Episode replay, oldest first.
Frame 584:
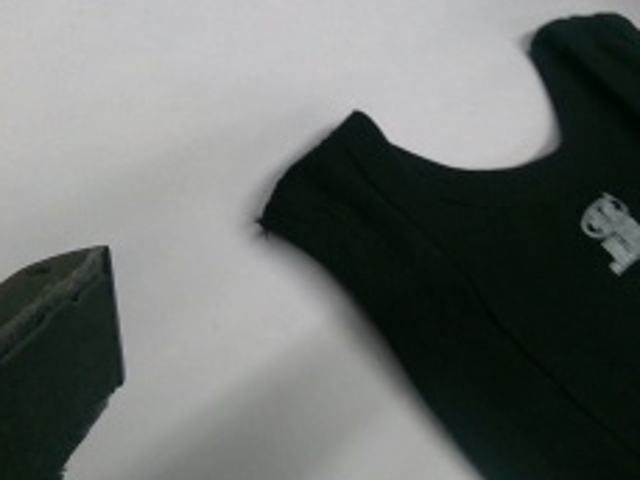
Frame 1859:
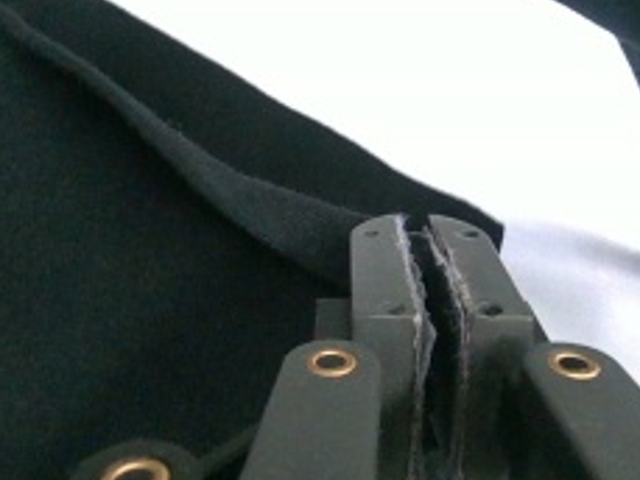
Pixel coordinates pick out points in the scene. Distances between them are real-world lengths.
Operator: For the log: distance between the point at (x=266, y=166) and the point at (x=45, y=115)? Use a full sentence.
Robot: The segment joining the point at (x=266, y=166) and the point at (x=45, y=115) has a length of 70 mm.
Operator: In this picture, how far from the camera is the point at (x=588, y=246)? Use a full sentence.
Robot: In camera coordinates, the point at (x=588, y=246) has a depth of 242 mm.
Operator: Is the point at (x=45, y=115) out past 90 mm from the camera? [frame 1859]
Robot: yes
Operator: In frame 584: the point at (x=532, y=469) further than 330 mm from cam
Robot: no
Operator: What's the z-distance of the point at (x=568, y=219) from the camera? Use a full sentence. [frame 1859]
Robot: The point at (x=568, y=219) lies at roughly 245 mm from the camera.
